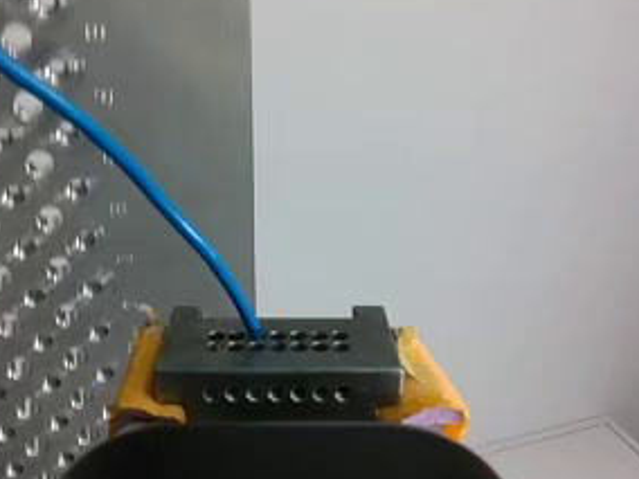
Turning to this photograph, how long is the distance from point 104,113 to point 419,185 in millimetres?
788

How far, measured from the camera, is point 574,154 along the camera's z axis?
106.6 cm

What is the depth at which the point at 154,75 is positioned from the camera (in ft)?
0.70

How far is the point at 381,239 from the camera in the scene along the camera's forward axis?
39.26 inches

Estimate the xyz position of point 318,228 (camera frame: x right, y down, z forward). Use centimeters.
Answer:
(-0.2, -1.6, 94.0)

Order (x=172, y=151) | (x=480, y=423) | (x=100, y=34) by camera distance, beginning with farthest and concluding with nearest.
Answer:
(x=480, y=423) > (x=172, y=151) > (x=100, y=34)

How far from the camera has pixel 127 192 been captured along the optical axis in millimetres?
229

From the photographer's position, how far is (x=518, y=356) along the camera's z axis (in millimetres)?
1342

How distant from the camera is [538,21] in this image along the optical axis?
2.997 ft

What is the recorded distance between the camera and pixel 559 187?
1142mm

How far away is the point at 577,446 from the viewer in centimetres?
145.5

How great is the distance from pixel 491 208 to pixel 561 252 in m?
0.25

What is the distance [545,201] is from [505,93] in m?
0.28

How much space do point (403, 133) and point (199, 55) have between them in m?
0.72

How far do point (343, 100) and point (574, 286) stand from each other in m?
0.69

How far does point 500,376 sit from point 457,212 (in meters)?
0.47

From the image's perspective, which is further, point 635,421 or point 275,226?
point 635,421

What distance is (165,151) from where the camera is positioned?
22.7 centimetres

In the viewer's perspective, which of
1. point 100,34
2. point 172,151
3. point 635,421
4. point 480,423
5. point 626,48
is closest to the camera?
point 100,34

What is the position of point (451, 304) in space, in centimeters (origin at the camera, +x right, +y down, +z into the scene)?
(22.9, 11.4, 120.3)

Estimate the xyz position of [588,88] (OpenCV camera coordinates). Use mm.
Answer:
(381, -214, 1007)

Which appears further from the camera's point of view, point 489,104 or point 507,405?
point 507,405

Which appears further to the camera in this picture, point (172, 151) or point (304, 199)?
point (304, 199)
